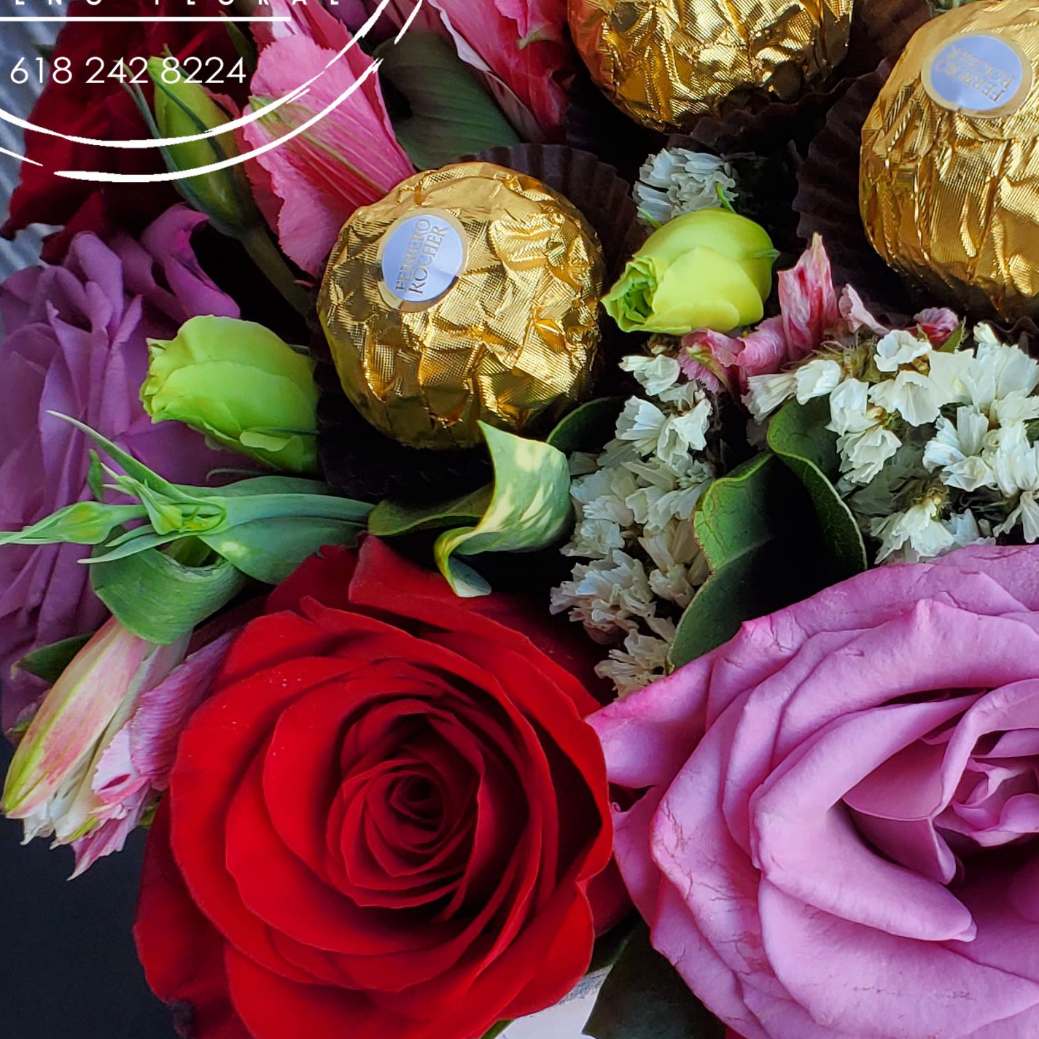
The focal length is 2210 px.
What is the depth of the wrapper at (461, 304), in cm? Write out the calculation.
Edges: (461, 160), (459, 448)
Actual span ≈ 3.2 cm
Apparent span = √((461 − 459)² + (448 − 160)²) = 288 px
Depth = focal length × actual span / apparent span = 2210 × 3.2 / 288 = 24.6 cm
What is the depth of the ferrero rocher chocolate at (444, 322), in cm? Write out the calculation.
Edges: (460, 161), (460, 448)
Actual span ≈ 3.2 cm
Apparent span = 448 − 161 = 287 px
Depth = focal length × actual span / apparent span = 2210 × 3.2 / 287 = 24.6 cm
